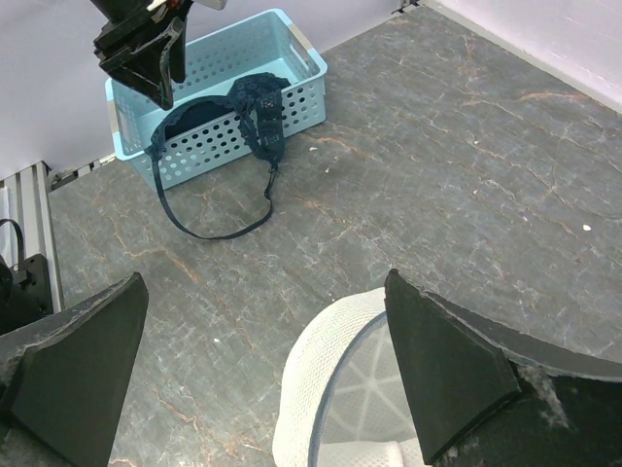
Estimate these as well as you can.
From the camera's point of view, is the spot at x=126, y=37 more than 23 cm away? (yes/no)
yes
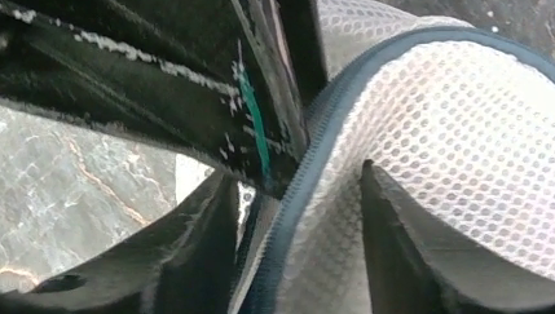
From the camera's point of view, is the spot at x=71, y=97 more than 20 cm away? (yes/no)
no
